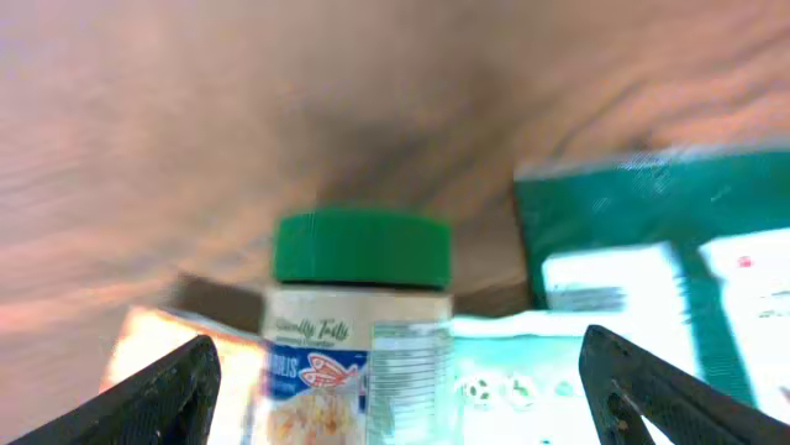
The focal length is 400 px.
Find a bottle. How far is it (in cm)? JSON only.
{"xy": [358, 385], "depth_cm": 10.7}
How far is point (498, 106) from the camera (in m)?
0.198
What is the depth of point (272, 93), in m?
0.199
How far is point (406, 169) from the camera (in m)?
0.192
